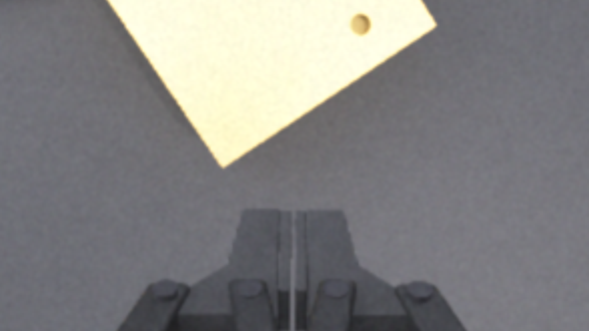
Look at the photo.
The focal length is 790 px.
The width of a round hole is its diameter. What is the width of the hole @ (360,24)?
~9 mm
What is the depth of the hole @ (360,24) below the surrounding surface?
~15 mm
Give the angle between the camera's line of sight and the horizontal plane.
~81 deg
